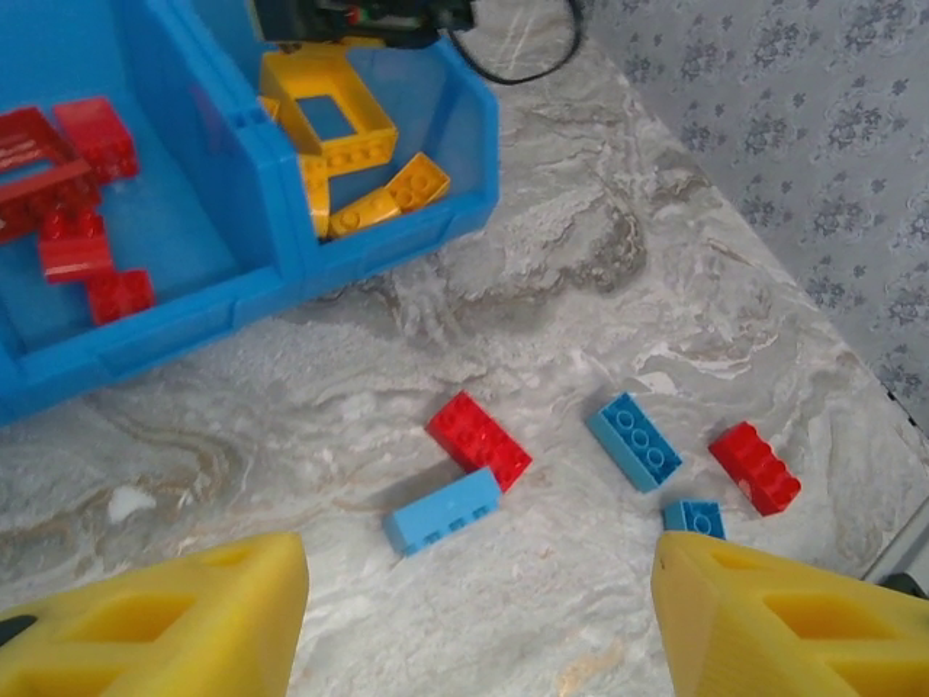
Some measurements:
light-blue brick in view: yes
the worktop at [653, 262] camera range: 50.7cm
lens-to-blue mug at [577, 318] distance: blue mug not visible
